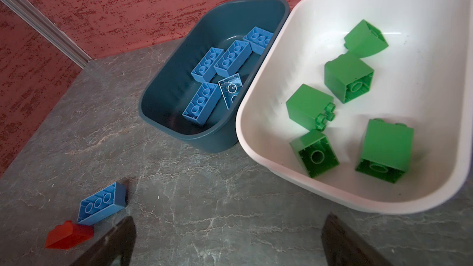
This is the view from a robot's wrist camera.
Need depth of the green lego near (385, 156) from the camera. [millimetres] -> ~158 millimetres
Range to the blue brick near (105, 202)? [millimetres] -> ~266 millimetres
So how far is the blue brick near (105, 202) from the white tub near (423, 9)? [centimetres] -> ~44.8 centimetres
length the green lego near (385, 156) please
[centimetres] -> ~4.8 centimetres
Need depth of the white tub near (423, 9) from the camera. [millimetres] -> ~211 millimetres
